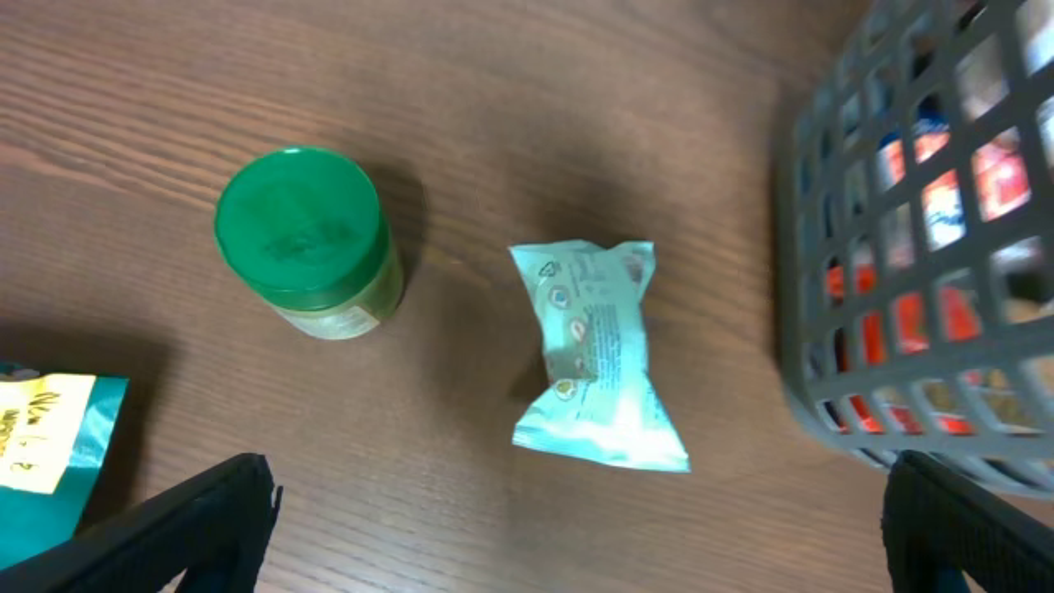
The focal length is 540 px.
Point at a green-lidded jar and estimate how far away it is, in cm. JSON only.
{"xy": [302, 224], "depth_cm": 21.6}
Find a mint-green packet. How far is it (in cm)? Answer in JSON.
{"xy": [38, 516], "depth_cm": 21.2}
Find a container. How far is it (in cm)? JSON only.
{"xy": [916, 155], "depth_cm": 19.6}
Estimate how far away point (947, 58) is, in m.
0.185
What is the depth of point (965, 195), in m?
0.169
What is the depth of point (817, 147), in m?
0.280
